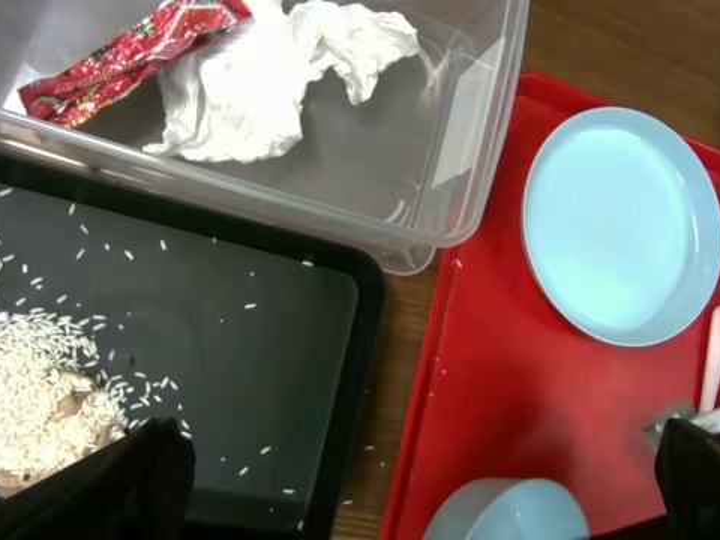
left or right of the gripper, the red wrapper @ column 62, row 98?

Left.

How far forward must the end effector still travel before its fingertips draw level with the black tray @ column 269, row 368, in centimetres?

About 17.5 cm.

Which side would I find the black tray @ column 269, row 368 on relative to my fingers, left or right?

Left.

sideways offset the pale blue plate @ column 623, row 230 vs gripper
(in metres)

Right: 0.158 m.

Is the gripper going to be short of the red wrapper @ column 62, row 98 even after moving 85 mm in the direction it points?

Yep.

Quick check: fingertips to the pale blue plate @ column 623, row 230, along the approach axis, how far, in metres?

About 0.295 m.

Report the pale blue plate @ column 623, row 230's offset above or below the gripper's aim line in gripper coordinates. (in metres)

Down: 0.070 m.

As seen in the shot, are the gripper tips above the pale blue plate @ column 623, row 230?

Nope.

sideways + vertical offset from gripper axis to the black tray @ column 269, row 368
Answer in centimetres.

Left: 9.7 cm, down: 11.5 cm.

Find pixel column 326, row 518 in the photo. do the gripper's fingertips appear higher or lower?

Higher.

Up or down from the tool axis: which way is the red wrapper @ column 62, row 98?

Up.

